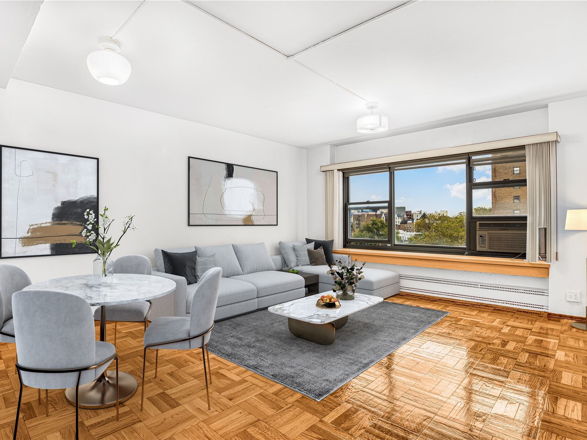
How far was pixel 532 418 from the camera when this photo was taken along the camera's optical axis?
2117 mm

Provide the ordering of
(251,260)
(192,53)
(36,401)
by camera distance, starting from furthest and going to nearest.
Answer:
(251,260), (192,53), (36,401)

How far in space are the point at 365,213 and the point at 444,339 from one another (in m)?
3.20

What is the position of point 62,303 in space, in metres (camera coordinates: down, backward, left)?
(0.42, -1.67, 1.16)

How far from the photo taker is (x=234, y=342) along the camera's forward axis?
135 inches

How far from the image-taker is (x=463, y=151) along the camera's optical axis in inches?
194

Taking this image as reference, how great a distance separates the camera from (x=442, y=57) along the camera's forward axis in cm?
307

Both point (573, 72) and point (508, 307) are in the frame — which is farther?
point (508, 307)

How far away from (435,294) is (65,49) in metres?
5.63

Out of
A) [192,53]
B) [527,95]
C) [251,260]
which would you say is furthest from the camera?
[251,260]

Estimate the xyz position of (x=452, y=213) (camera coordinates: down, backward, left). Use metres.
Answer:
(-0.10, -5.34, -2.57)

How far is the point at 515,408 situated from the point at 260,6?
10.7ft

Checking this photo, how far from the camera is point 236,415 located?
216cm

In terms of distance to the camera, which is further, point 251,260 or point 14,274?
point 251,260

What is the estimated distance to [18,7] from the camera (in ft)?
7.08

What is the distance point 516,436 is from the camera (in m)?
1.94

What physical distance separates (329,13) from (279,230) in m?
4.41

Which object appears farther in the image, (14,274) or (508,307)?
(508,307)

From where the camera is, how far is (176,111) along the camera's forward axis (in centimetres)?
459

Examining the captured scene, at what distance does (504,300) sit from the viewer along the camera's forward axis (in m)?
4.74

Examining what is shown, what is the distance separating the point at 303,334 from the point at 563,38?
11.6 feet

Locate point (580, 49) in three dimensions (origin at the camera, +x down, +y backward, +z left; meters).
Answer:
(-1.52, -2.93, -2.55)

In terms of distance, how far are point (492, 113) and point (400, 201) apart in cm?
193
